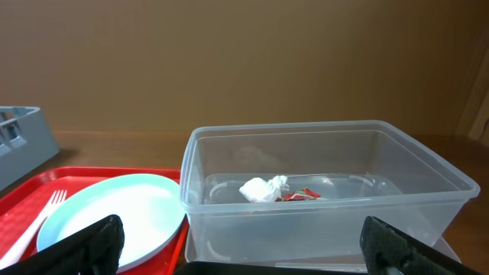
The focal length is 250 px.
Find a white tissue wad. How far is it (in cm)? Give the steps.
Pixel: (260, 191)
Endpoints: (240, 191), (288, 187)
Size in pixels = sqrt((288 - 240)**2 + (191 - 187)**2) = 48 px
Real size ~ 7.3 cm
Depth = focal length * real size / size in pixels = 250 * 7.3 / 48 = 38.0 cm
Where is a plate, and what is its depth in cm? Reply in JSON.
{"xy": [138, 197], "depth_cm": 38.6}
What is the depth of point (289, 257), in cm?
28.4
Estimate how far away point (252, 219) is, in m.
0.24
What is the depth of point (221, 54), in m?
0.55
